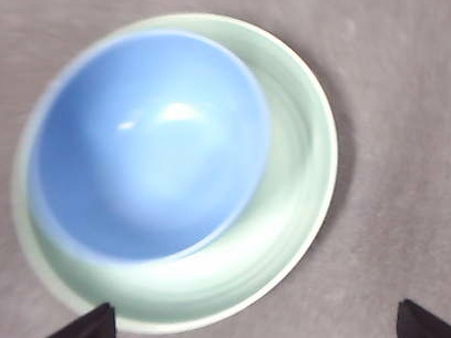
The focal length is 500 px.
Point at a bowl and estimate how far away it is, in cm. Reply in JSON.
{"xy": [150, 140], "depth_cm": 33.4}
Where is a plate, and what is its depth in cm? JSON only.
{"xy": [280, 222], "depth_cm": 30.1}
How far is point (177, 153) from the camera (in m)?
0.329
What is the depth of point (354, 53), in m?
0.328
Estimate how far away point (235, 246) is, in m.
0.303
